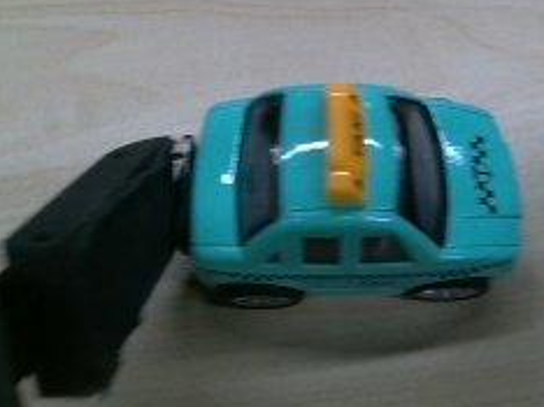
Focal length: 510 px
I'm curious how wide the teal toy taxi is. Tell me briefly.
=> A gripper closing on the teal toy taxi needs an opening of about 5.2 cm.
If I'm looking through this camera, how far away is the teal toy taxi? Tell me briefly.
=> The estimated depth of the teal toy taxi from the camera is 7.2 cm.
